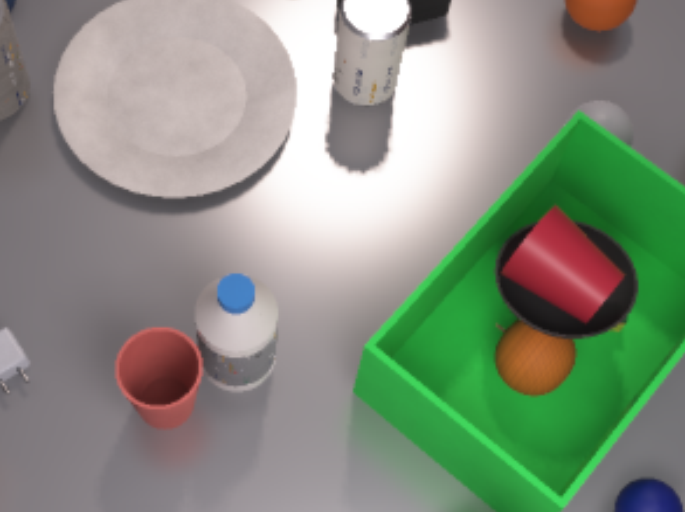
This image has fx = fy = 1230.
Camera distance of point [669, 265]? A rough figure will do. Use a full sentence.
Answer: Relative to the camera, point [669, 265] sits at a depth of 1167 mm.
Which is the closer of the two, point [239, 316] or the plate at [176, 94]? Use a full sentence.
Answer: Of the plate at [176, 94] and point [239, 316], the one nearer the lens is point [239, 316].
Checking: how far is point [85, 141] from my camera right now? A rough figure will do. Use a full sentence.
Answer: The estimated depth of point [85, 141] from the camera is 1172 mm.
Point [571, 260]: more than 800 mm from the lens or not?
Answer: yes
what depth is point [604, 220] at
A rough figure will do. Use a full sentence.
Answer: From the lens, point [604, 220] is about 1188 mm away.
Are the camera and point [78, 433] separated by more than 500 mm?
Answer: yes
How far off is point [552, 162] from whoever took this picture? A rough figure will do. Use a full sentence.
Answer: The camera is separated from point [552, 162] by 1135 mm.
